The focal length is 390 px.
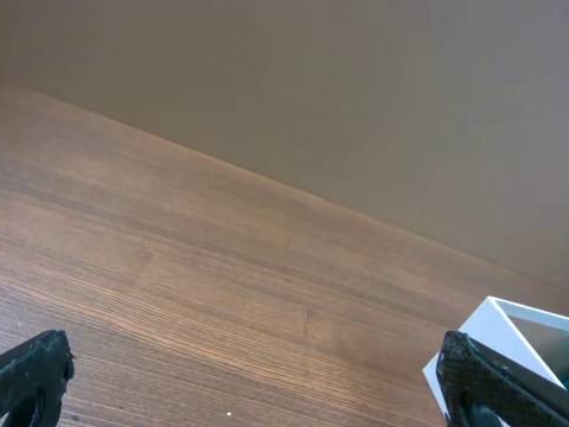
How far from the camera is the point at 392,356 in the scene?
15.18 inches

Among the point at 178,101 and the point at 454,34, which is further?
the point at 178,101

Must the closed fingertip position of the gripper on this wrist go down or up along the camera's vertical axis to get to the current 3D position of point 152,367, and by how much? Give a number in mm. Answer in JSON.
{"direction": "down", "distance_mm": 76}

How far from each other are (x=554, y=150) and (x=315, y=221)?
1.202 feet

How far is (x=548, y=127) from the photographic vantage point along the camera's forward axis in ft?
1.887

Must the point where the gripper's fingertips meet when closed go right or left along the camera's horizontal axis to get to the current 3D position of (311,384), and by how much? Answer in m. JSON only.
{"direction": "right", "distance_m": 0.029}

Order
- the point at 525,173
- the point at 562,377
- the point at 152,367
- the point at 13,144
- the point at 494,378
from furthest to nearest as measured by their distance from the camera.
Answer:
1. the point at 525,173
2. the point at 13,144
3. the point at 562,377
4. the point at 152,367
5. the point at 494,378

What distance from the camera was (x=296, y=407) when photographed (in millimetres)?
290

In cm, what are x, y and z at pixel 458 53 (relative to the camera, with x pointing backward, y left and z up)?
(-53.0, -23.1, 21.3)

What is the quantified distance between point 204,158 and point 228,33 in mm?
183

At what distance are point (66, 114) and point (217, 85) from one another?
0.226 metres

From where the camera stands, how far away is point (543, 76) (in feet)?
1.771

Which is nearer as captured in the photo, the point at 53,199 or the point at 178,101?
the point at 53,199

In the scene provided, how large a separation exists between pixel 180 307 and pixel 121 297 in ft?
0.163

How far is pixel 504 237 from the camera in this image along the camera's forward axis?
672 millimetres

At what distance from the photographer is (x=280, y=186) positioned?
0.616 m

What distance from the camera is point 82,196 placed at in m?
0.398

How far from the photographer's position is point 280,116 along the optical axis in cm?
58.2

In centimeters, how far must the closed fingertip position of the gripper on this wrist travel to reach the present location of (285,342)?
25.9

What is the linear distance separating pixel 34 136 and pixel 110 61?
0.547ft

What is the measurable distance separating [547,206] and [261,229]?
47.3 cm

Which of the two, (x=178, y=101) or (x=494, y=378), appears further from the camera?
(x=178, y=101)

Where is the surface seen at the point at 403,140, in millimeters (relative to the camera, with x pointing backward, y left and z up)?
(-594, -178, 110)

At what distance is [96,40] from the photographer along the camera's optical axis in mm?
533

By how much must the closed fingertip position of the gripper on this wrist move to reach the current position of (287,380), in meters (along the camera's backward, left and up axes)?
(-0.213, -0.010, -0.099)

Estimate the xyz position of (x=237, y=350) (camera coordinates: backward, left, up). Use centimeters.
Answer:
(-31.2, 3.9, -11.2)

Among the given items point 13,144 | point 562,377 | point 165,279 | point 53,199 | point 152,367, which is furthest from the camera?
point 13,144
